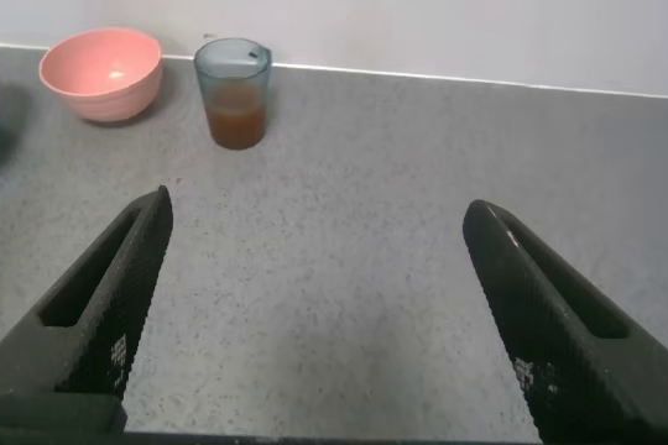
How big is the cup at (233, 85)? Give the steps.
Physical size ≈ 13.0 cm
Edges: (233, 38), (233, 148)
Size in pixels = 148 − 38 = 110 px
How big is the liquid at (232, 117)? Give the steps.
Physical size ≈ 7.0 cm
Edges: (207, 117), (265, 117)
Size in pixels = 265 − 207 = 58 px
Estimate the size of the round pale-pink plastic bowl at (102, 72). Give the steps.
Physical size ≈ 14.4 cm
Edges: (40, 75), (161, 75)
Size in pixels = 161 − 40 = 121 px
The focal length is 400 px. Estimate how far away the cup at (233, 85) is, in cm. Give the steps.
Depth = focal length × physical size ÷ size in pixels = 400 × 13.0 ÷ 110 = 47.3 cm
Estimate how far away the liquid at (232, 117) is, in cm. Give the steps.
Depth = focal length × physical size ÷ size in pixels = 400 × 7.0 ÷ 58 = 48.3 cm
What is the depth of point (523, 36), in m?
0.556
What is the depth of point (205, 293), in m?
0.394
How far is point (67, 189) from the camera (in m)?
0.469
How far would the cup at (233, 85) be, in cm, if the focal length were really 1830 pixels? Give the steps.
Depth = focal length × physical size ÷ size in pixels = 1830 × 13.0 ÷ 110 = 216.3 cm
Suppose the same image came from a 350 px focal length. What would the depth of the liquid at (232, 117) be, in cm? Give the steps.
Depth = focal length × physical size ÷ size in pixels = 350 × 7.0 ÷ 58 = 42.2 cm
